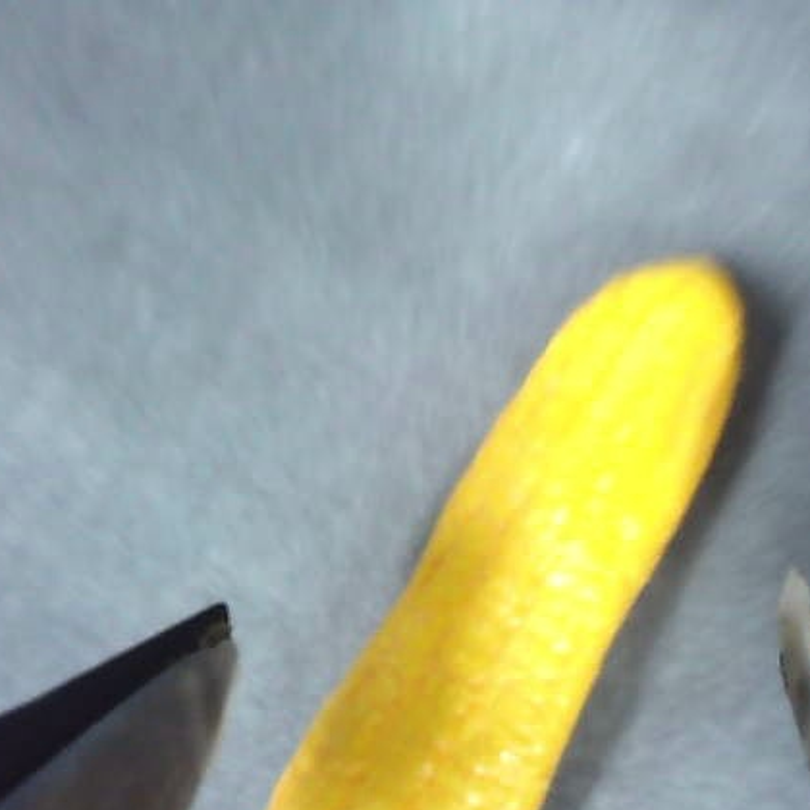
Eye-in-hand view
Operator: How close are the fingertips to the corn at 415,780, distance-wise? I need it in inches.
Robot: About 1.1 in from the corn at 415,780.
